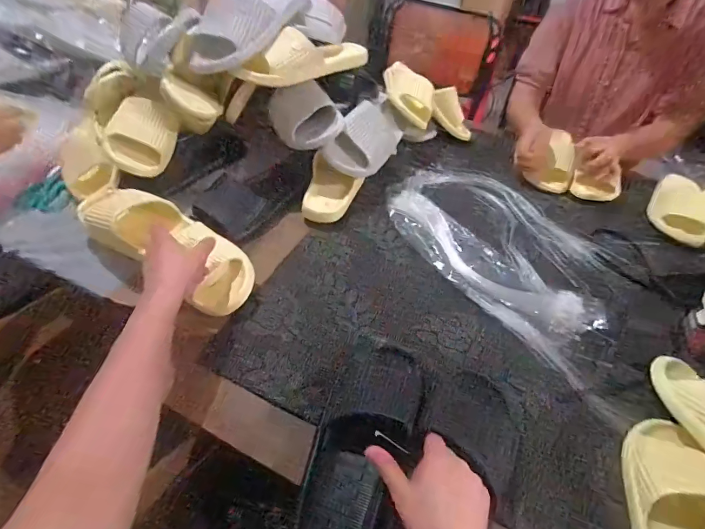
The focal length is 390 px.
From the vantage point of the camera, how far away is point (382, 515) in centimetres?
41.0

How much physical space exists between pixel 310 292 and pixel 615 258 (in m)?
0.58

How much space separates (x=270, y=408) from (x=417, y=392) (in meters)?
0.19

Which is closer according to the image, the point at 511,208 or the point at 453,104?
the point at 511,208

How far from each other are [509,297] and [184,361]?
502mm

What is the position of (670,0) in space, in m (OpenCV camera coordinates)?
(0.717, -0.595, 0.884)

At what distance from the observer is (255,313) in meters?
0.58

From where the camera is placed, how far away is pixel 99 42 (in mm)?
958

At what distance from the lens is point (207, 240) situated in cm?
55.1

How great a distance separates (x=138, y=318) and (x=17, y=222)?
40.2 centimetres

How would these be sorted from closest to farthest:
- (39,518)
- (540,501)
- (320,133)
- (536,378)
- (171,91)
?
(39,518) → (540,501) → (536,378) → (171,91) → (320,133)

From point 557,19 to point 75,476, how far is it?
52.21 inches

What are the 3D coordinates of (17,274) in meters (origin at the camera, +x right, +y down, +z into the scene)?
(-0.709, 0.021, 0.829)

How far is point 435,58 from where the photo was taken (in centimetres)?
209.4

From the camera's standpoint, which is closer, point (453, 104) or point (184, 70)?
point (184, 70)

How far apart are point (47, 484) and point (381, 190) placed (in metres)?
0.66

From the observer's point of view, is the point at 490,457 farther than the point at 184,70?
No

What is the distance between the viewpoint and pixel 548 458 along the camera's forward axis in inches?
18.86

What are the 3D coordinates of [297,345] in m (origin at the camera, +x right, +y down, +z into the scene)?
(-0.078, 0.114, 0.550)

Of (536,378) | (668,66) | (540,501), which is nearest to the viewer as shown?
(540,501)

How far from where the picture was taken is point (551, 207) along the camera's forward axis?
2.676 feet

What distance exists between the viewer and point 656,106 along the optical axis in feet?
3.24

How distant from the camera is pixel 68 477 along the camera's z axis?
0.34 meters
